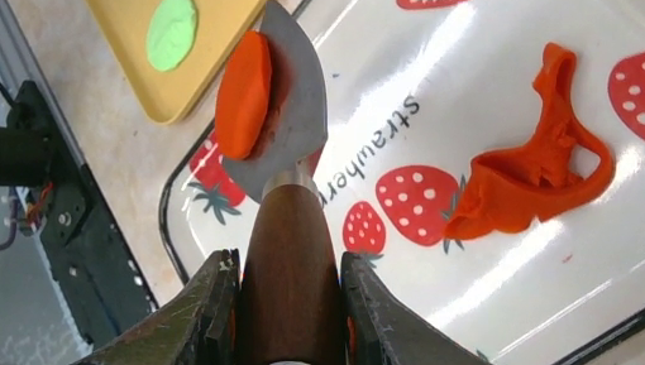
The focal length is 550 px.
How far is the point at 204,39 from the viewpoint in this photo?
43.9 centimetres

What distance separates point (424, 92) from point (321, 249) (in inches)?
8.13

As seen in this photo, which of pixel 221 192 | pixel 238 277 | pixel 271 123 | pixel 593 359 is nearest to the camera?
pixel 238 277

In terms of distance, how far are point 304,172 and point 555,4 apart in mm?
187

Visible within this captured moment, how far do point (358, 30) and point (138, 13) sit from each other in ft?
0.808

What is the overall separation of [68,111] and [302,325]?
539 millimetres

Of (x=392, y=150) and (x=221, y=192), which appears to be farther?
(x=221, y=192)

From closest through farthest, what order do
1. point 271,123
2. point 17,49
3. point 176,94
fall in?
point 271,123
point 176,94
point 17,49

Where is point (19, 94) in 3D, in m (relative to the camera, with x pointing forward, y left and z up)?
(0.621, 0.351, 0.103)

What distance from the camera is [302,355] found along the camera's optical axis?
0.111 meters

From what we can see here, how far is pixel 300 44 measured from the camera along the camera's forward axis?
21.1 cm

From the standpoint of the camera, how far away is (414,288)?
0.325 meters

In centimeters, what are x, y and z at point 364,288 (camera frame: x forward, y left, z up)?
(11.1, -0.8, -2.1)

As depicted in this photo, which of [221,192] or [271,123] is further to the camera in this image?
[221,192]

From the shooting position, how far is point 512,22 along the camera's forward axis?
11.56 inches

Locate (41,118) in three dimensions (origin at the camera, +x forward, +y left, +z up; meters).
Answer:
(0.587, 0.308, 0.071)

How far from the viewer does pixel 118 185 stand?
515mm

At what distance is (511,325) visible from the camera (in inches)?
11.44

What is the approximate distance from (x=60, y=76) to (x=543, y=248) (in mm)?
521

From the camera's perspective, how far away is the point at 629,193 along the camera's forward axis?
10.24 inches

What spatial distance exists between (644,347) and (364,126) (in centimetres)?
19.0

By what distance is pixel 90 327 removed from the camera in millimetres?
528

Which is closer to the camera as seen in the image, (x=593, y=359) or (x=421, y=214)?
(x=593, y=359)
